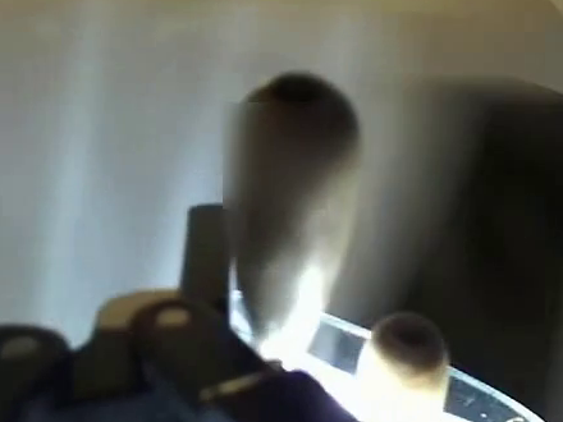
the depth at the point at [228, 290]? Answer in centimeters.
Answer:
13.5 centimeters
What's the depth of the point at [207, 274] in this frame? Answer in centimeters.
Answer:
13.9 centimeters
What is the direct line distance between the point at [197, 310] and the point at [228, 290]? Answer in centimeters.
Answer:
1.1 centimeters
Camera-to-point at [197, 310] range? Answer in centimeters.
Answer:
12.5 centimeters
What distance is there between the point at [24, 370] and the point at [207, 274]? Answer in centimeters.
Answer:
3.6 centimeters
What is the distance between the camera and the point at [13, 377]? Answer in centimeters.
Answer:
10.9 centimeters
How far into the scene is the point at [24, 370], counting from the camera? Answer in centimeters.
Answer:
11.0 centimeters
